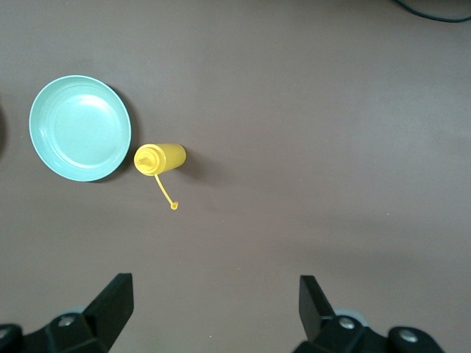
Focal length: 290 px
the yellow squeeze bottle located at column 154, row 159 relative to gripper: left 0.106 metres / up 0.056 metres / forward 0.257 metres
